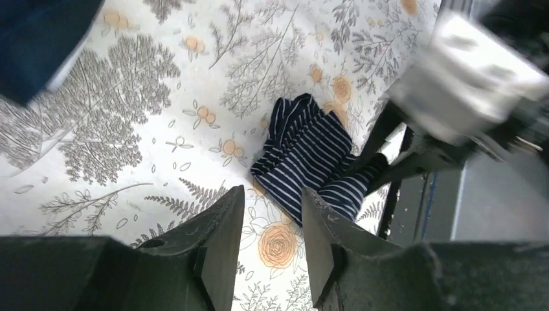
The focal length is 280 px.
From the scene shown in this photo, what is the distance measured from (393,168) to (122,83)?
8.85 inches

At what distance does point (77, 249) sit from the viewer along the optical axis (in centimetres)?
3.3

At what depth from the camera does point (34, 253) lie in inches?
1.29

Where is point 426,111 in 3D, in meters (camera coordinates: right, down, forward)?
(0.071, -0.022, 0.129)

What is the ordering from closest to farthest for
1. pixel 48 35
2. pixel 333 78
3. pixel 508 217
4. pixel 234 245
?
pixel 234 245, pixel 48 35, pixel 333 78, pixel 508 217

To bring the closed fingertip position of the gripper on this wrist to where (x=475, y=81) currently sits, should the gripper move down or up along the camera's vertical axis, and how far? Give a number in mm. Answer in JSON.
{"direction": "up", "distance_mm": 49}

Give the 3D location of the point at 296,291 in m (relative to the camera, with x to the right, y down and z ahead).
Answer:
(0.019, 0.123, 0.255)

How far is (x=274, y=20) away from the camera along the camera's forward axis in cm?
28.6

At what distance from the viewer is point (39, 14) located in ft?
0.50

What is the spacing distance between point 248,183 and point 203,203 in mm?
43

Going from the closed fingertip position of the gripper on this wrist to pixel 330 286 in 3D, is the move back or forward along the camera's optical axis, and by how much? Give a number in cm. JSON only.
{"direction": "back", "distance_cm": 7.8}

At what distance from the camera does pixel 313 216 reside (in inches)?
4.10

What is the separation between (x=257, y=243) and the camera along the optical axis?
9.58 inches

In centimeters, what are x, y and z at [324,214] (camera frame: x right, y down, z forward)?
(1.8, 2.1, 10.3)

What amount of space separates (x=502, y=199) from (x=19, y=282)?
0.61 m

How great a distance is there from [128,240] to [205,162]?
0.259 ft

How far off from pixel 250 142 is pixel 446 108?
0.16 metres

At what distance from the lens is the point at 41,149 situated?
0.582 ft

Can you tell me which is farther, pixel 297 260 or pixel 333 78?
pixel 333 78

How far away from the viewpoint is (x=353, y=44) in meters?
0.34

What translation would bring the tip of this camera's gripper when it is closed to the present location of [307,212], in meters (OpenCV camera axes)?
(0.016, 0.005, -0.030)

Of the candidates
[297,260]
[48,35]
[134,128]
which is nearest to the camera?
[48,35]

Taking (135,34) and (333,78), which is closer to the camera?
(135,34)

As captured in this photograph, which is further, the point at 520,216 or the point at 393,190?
the point at 520,216

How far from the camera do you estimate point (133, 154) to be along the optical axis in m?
0.20

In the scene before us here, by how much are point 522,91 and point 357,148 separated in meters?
0.21

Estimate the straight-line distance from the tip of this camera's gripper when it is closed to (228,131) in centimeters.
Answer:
11.1
